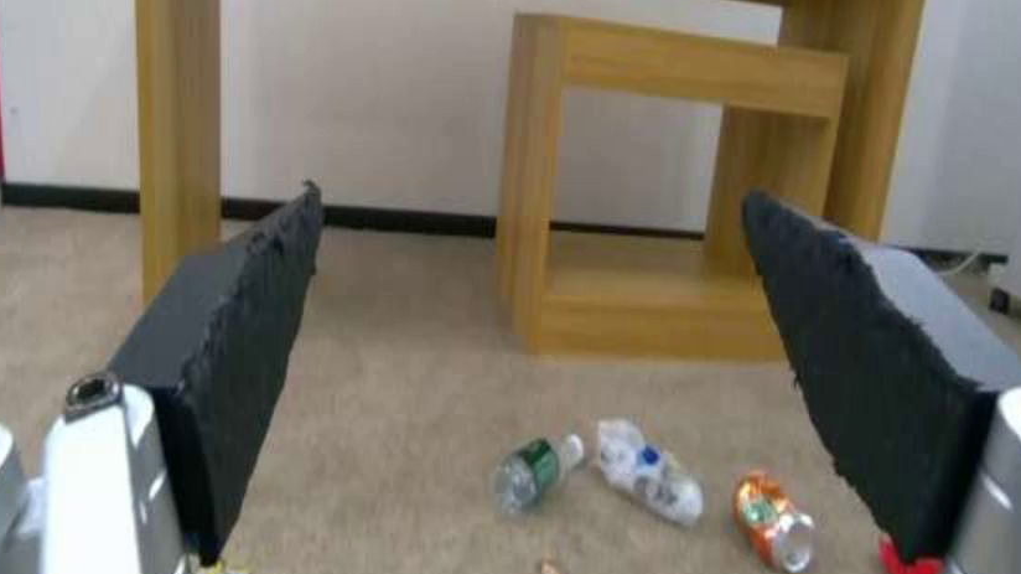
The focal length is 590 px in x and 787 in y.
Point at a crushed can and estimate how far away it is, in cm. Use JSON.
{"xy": [777, 527], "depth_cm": 71.5}
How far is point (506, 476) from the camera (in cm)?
74.6
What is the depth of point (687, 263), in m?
1.381
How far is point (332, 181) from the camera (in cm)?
160.3
